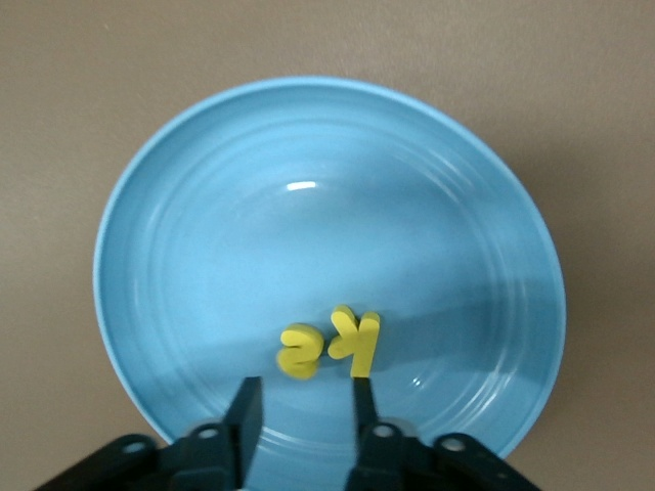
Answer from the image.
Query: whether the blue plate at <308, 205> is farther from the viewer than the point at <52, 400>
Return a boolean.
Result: False
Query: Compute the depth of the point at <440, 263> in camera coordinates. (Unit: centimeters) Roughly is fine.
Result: 17 cm.
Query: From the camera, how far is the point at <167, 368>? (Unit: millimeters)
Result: 193 mm.
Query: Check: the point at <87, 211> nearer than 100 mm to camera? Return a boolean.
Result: False
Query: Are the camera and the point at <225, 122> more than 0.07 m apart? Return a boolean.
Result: True
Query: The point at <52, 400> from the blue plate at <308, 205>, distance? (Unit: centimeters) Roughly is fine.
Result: 20 cm.
